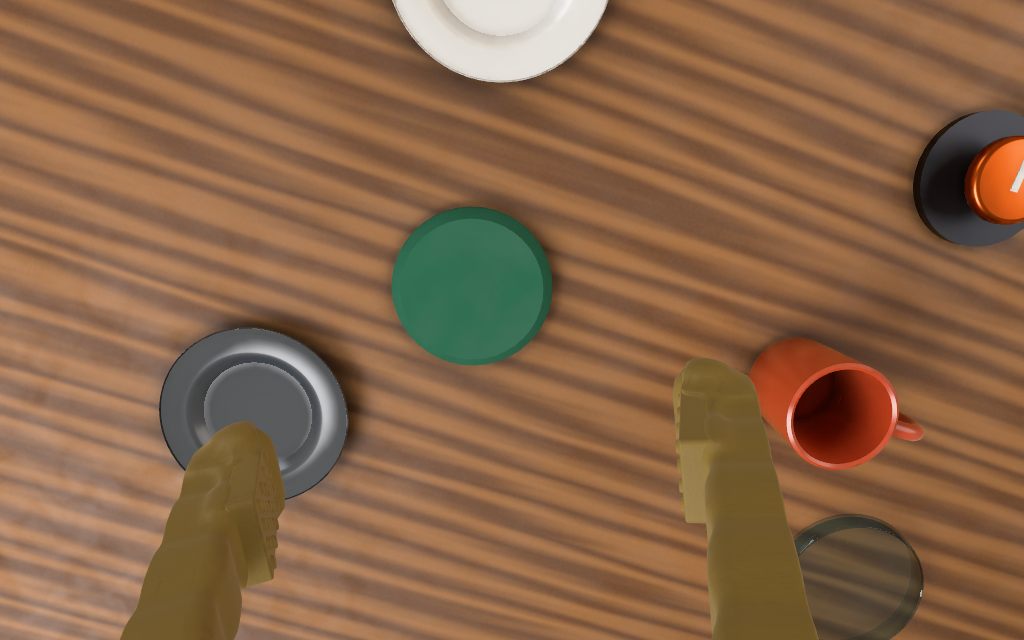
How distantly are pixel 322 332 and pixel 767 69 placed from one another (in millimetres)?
347

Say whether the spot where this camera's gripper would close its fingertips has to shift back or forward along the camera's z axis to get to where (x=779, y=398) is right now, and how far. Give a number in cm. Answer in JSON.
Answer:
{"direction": "forward", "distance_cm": 26.4}

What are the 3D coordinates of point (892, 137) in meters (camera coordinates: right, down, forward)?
(0.256, -0.123, 0.459)

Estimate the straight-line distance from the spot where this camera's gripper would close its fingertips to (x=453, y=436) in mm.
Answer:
333

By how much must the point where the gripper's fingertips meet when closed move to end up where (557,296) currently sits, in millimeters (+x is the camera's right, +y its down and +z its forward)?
(40, -45, 306)

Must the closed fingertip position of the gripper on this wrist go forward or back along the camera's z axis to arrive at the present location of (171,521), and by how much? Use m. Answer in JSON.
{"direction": "back", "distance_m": 0.041}

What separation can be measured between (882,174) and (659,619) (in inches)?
14.48

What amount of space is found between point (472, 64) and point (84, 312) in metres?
0.313

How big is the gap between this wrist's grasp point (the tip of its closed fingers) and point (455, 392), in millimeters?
322

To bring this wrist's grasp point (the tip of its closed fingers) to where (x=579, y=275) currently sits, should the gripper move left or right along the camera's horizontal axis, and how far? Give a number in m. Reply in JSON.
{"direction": "right", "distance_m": 0.055}

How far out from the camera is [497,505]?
51.1 cm

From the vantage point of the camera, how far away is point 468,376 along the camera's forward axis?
48.8 cm

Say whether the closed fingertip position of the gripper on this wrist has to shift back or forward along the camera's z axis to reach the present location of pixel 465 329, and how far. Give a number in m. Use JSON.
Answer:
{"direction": "forward", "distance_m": 0.294}

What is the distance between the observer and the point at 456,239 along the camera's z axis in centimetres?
45.1

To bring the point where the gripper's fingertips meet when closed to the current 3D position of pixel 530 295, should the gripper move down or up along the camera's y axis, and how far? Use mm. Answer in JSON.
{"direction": "up", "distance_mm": 45}

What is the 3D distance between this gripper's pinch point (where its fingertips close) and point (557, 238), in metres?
0.311

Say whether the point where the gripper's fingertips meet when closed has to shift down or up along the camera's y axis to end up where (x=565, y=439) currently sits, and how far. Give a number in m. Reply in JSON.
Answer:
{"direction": "down", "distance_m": 0.059}

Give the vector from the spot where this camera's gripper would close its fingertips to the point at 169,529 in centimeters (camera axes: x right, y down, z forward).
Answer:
(-5.5, 1.0, -4.3)

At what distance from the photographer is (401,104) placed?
44.5 cm

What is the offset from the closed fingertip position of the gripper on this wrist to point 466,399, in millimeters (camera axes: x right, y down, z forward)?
(-24, 28, 321)
